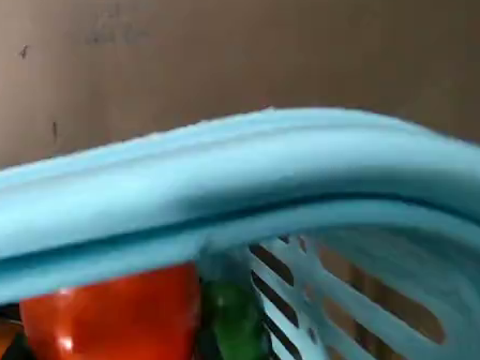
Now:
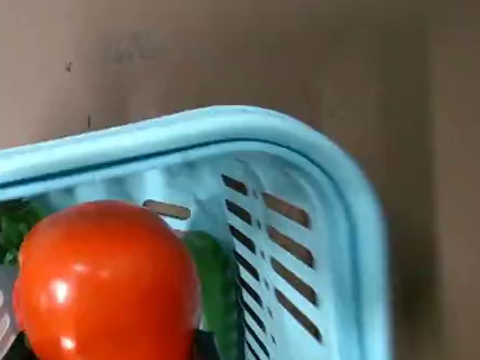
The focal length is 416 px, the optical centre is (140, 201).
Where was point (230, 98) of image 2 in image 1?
[253, 93]
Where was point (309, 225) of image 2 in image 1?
[441, 339]
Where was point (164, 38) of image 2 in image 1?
[159, 8]
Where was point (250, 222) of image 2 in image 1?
[290, 281]
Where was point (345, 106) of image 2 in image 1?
[411, 103]
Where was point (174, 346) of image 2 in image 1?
moved
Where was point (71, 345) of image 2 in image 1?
moved
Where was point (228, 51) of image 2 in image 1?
[250, 28]
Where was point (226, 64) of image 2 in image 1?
[247, 46]
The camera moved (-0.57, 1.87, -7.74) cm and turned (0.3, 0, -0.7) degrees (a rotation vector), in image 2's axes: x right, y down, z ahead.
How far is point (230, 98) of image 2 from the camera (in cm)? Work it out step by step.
Same point in image 1: (253, 93)
Lens distortion: small
Corrected for the turn = (253, 93) rotated by (-0.3, 0, 0.7) degrees = (254, 97)
Parallax in x = 254 - 230 = 24 px
Pixels from centre = 254 - 140 = 114 px
Depth = (focal length · move right - pixels from centre · move ahead) / parallax = (416 · (-0.57) - 114 · (-7.74)) / 24 = (-237.12 - (-882.36)) / 24 = 645.24 / 24 = 26.9 cm
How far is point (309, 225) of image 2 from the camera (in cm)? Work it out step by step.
Same point in image 1: (441, 339)
Lens distortion: small
Corrected for the turn = (441, 339) rotated by (-0.3, 0, 0.7) degrees = (440, 345)
Parallax in x = 440 - 309 = 131 px
Pixels from centre = 440 - 140 = 300 px
Depth = (focal length · move right - pixels from centre · move ahead) / parallax = (416 · (-0.57) - 300 · (-7.74)) / 131 = (-237.12 - (-2322)) / 131 = 2084.88 / 131 = 15.9 cm
